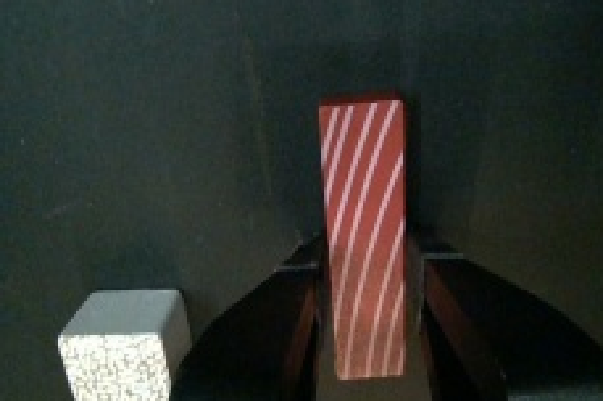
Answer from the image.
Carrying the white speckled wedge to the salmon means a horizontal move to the right in the frame.
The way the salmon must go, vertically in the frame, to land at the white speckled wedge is down.
